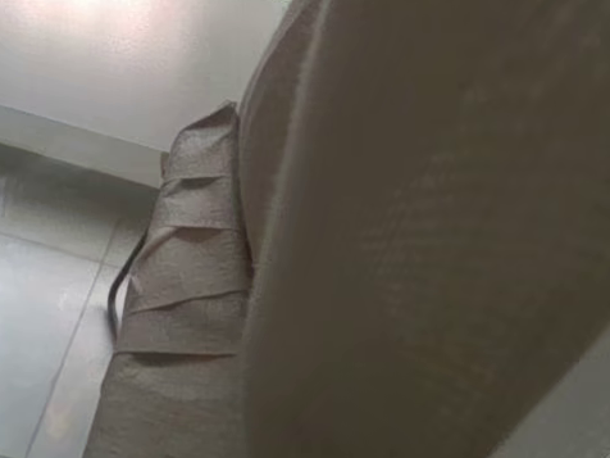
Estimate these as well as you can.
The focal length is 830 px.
Question: how far away is the point at (87, 186) from the camera in this shot
[m] Leave out the unit.
Answer: 2.09

Question: Give the depth of the point at (24, 249) relative to the camera. [m] Leave out the unit.
Answer: 1.86

Question: Compare the depth of the point at (59, 457) and the point at (83, 316); which is closer to the camera?
Answer: point at (59, 457)

